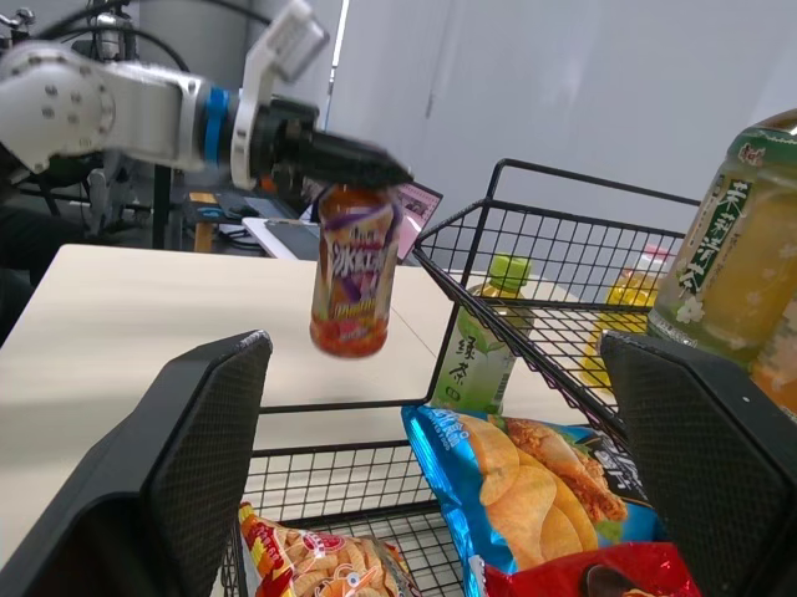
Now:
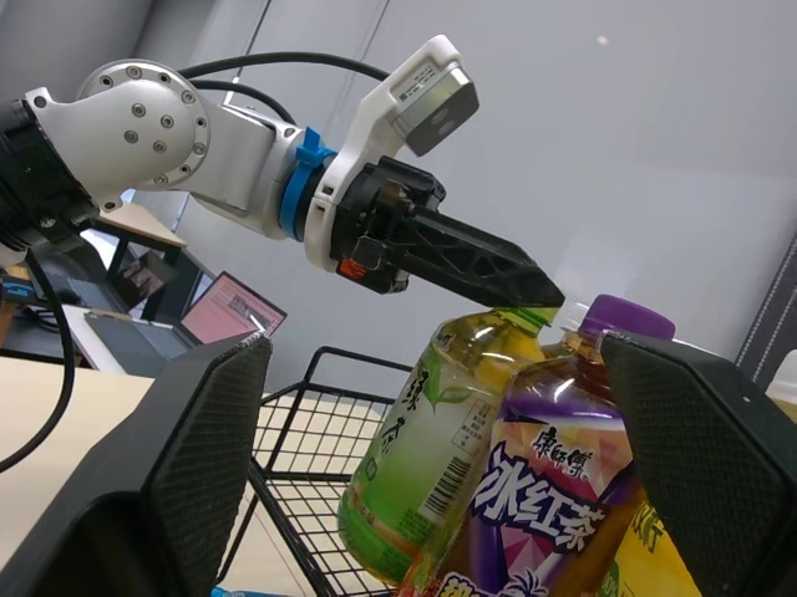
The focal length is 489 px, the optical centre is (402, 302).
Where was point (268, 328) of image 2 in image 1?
[425, 213]
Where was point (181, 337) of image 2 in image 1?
hidden
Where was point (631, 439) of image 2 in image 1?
on the gripper
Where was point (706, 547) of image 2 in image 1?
on the gripper
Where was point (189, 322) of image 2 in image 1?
hidden
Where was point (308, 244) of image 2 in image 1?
moved
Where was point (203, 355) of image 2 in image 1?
on the gripper
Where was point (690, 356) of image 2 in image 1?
on the gripper
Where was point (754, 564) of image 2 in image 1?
on the gripper
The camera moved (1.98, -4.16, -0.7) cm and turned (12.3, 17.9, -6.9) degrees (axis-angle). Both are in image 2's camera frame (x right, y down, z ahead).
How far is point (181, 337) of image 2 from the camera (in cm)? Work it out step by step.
Match in image 1: hidden, so can't triangulate
Estimated depth: about 124.9 cm
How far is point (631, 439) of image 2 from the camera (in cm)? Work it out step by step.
Match in image 1: it moves with the camera, so can't triangulate
Estimated depth: about 9.2 cm
